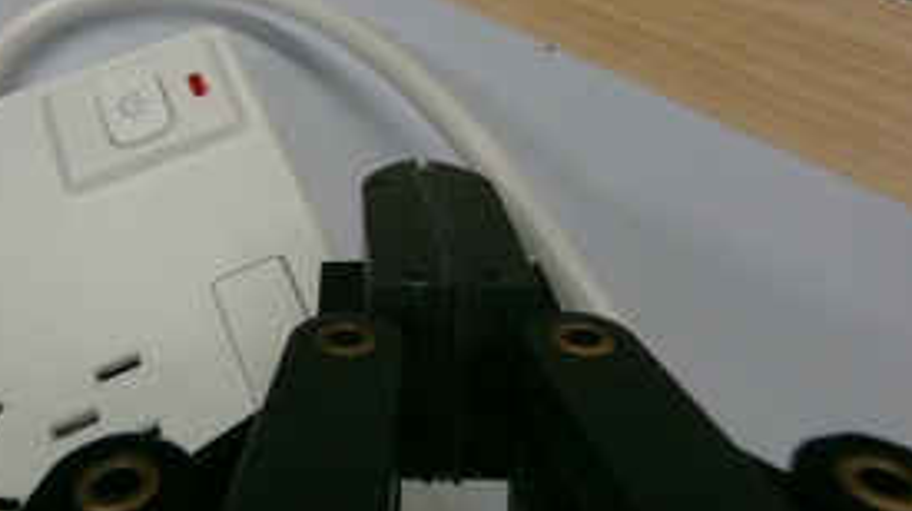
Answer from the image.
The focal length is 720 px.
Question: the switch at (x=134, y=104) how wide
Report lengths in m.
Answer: 0.013

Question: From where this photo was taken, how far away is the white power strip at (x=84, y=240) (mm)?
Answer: 136

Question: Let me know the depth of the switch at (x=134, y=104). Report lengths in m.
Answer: 0.149

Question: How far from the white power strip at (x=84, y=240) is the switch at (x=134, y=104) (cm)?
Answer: 3.1

